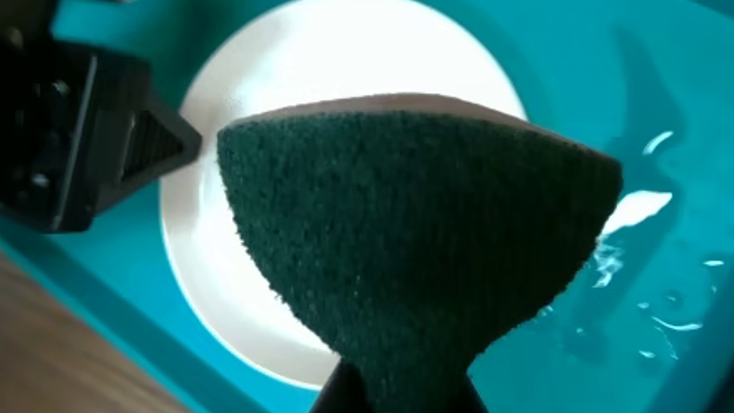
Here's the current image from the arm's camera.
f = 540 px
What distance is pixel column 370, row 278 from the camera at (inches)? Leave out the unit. 2.7
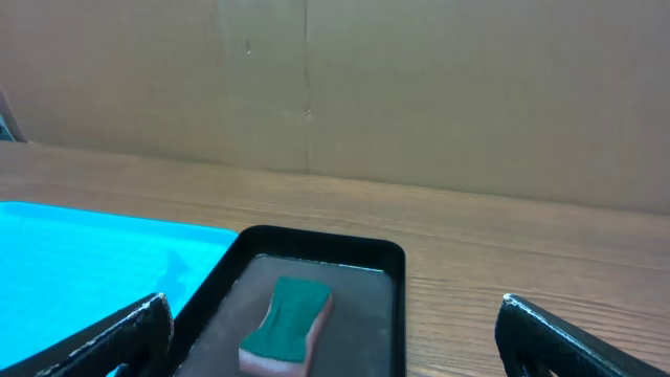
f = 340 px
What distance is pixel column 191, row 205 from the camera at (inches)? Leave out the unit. 20.9
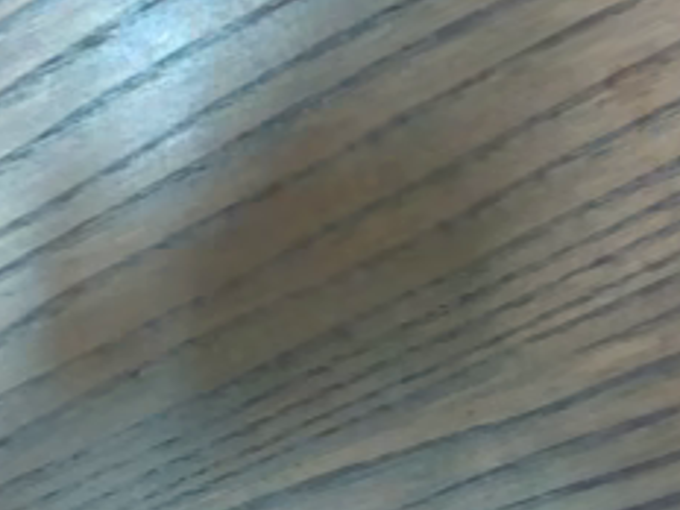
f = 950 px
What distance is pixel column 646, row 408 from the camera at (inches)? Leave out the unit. 7.6
